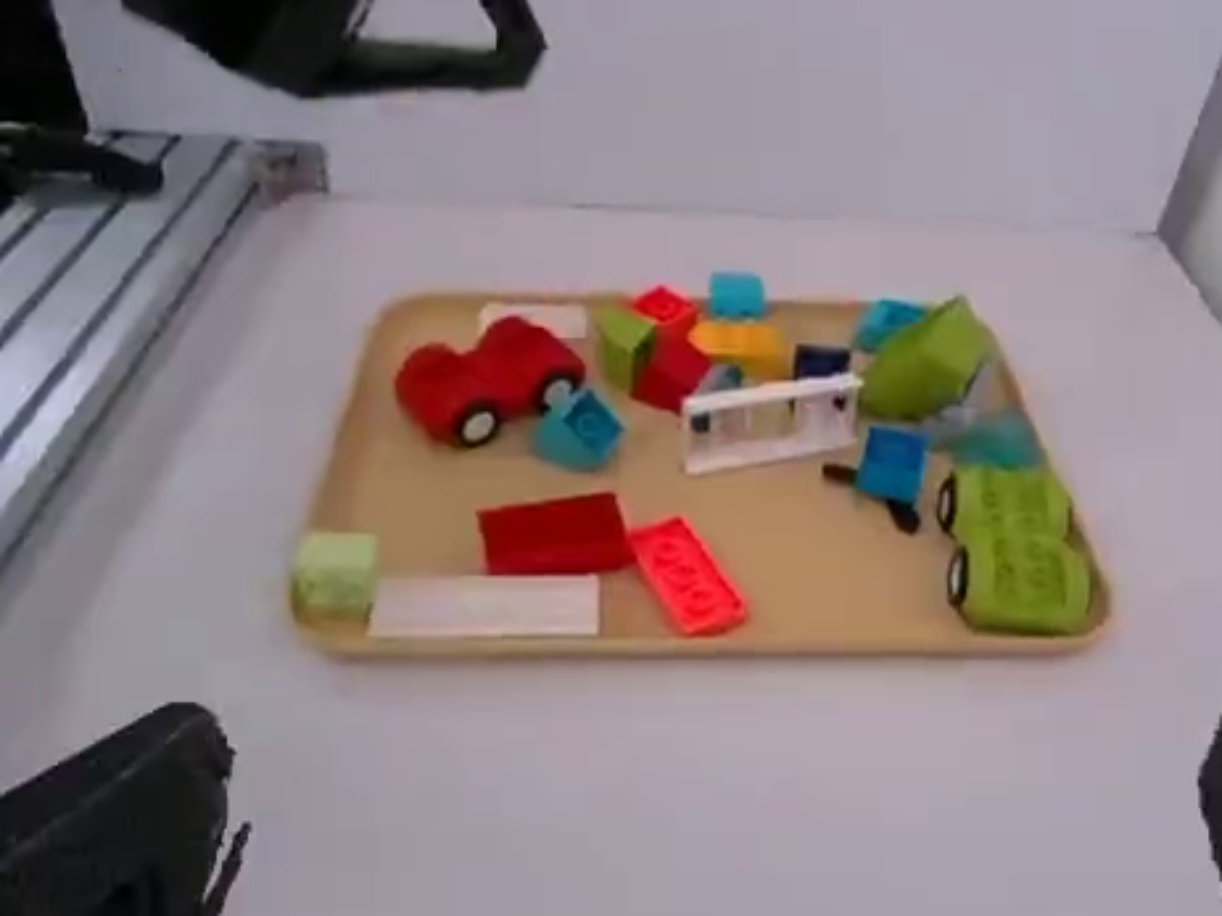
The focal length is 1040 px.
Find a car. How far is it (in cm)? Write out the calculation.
Location: (521, 370)
Endpoints: (409, 416), (560, 341)
Span in the image = sqrt((560 - 409)^2 + (416 - 341)^2) = 169 px
True span: about 9.1 cm
Depth = focal length * true span / span in the image = 1040 * 9.1 / 169 = 56.0 cm
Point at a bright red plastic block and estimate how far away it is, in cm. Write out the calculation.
Location: (703, 603)
Endpoints: (658, 596), (713, 560)
Span in the image = sqrt((713 - 658)^2 + (596 - 560)^2) = 66 px
True span: about 3.1 cm
Depth = focal length * true span / span in the image = 1040 * 3.1 / 66 = 48.8 cm
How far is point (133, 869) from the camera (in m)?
0.081
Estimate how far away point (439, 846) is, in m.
0.381
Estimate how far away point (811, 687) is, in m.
0.449
